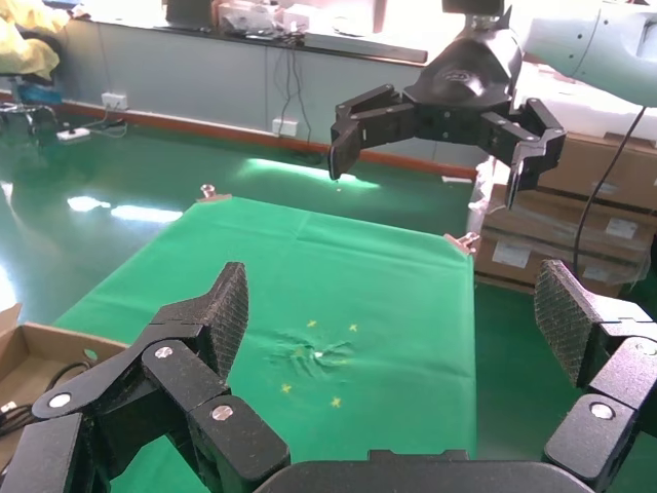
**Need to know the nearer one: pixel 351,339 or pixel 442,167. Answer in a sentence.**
That would be pixel 351,339.

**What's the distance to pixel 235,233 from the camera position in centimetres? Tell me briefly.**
Around 88 centimetres.

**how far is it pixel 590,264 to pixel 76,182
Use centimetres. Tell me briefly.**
Somewhere around 261 centimetres.

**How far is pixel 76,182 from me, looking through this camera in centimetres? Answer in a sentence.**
The depth is 256 centimetres.

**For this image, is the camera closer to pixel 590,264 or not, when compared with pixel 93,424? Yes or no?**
No

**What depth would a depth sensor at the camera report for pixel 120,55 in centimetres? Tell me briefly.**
Close to 308 centimetres.

